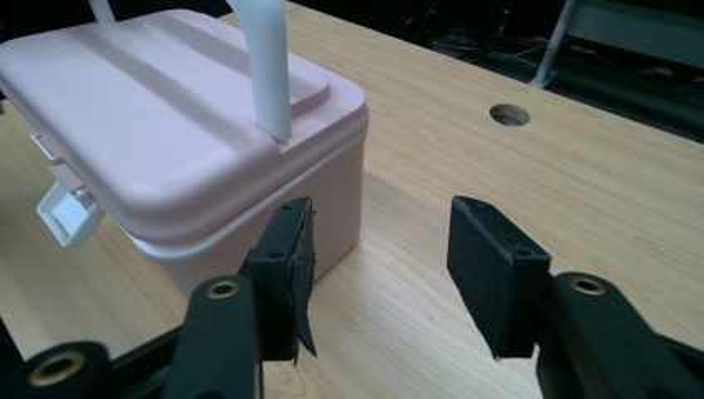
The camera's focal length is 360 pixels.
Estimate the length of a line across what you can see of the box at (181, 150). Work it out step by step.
True span ≈ 18.6 cm
Edge pixels: (49, 166), (366, 129)
Span in the image = √((366 − 49)² + (166 − 129)²) = 319 px
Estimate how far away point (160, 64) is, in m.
0.231
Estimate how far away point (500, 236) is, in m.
0.078
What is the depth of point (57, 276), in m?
0.310
